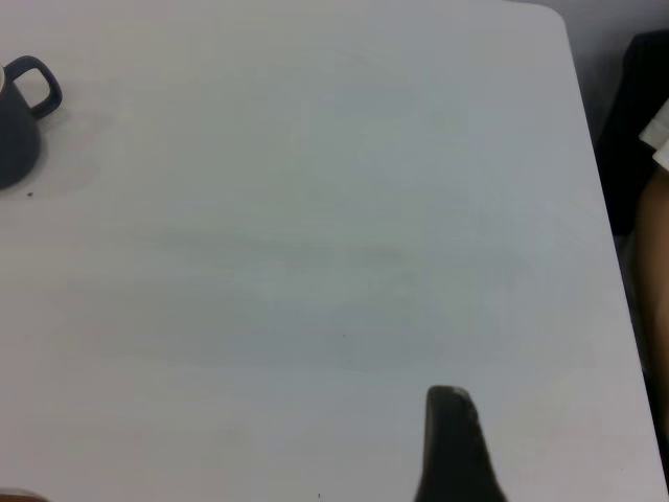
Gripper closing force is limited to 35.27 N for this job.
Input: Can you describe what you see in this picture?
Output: I see a mostly empty pale tabletop with a dark mug at the left edge, a blurry dark shape at the bottom, a bit of something brown in the bottom-left corner, and part of a person at the right.
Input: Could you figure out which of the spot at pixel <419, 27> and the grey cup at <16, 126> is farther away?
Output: Of the spot at pixel <419, 27> and the grey cup at <16, 126>, the one with the larger depth is the spot at pixel <419, 27>.
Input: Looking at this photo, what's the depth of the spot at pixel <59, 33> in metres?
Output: The distance between the lens and the spot at pixel <59, 33> is 0.650 m.
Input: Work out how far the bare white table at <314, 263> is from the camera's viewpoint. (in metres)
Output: The z-distance from the camera to the bare white table at <314, 263> is 0.532 m.
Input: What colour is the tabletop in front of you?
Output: The tabletop is a pale whitish grey.
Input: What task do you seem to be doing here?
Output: I can't tell for sure, as nothing is clearly being handled, but it may be a tabletop task involving the mug.
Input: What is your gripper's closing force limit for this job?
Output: 35.27 N
